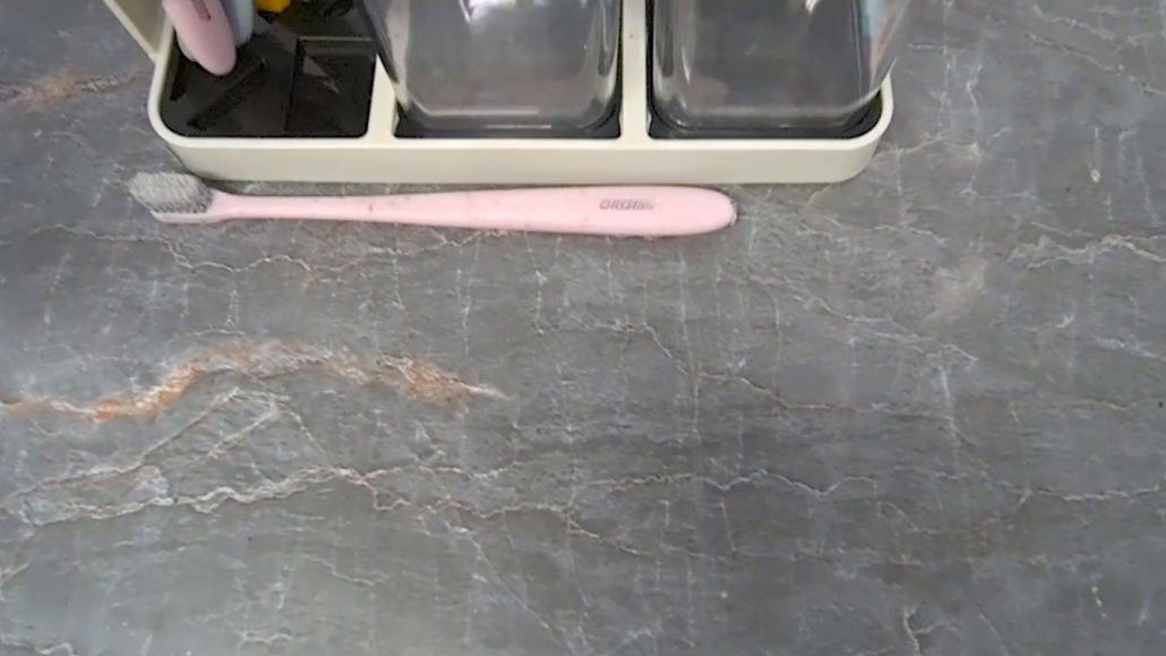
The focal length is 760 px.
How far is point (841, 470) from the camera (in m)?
0.22
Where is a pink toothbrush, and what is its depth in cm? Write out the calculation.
Pixel: (623, 212)
Opposite edges: (132, 196), (735, 214)
Apparent size = √((735 - 132)² + (214 - 196)²) = 603 px
Physical size ≈ 18.4 cm
Distance = focal length · physical size / apparent size = 760 · 18.4 / 603 = 23.2 cm
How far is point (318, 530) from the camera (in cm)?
21.6
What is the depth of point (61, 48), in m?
0.26
